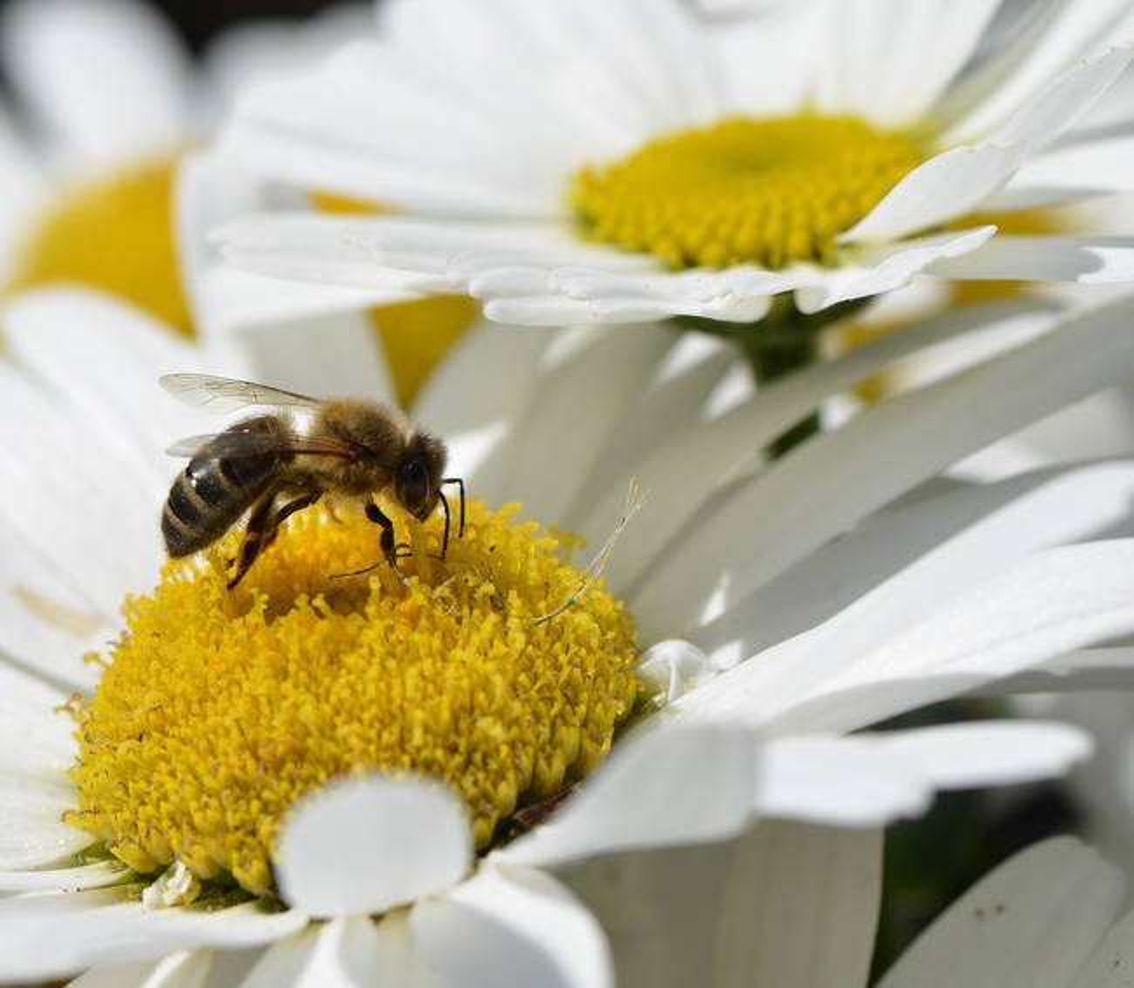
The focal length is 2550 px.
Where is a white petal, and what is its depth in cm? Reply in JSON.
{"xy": [754, 430], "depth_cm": 11.6}
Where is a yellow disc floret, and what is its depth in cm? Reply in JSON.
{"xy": [346, 686], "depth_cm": 10.3}
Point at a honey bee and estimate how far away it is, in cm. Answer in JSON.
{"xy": [295, 468], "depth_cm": 11.0}
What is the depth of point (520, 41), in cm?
13.8
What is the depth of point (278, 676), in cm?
10.4
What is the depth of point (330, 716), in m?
0.10
